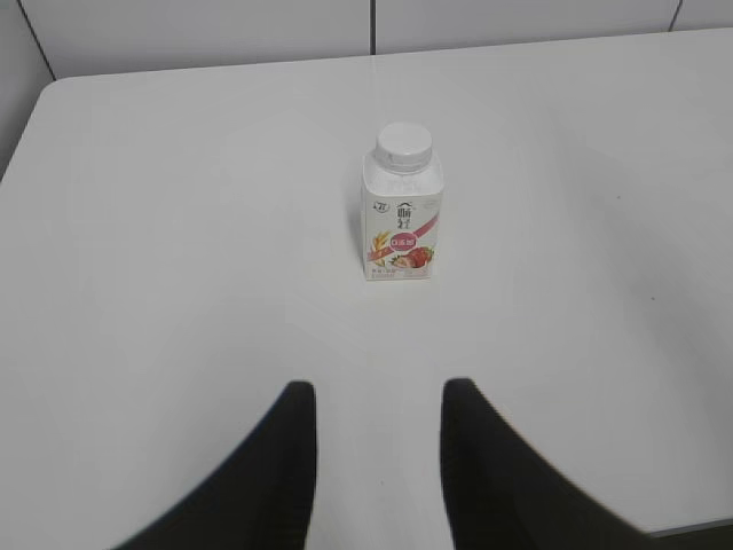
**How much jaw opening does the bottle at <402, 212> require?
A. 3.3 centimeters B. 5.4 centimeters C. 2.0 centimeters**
B

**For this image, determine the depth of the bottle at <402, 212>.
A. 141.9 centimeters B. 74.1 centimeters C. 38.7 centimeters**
C

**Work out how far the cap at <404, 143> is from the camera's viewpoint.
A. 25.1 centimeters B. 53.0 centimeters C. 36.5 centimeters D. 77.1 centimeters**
C

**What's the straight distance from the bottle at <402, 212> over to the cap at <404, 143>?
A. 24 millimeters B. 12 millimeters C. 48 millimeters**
C

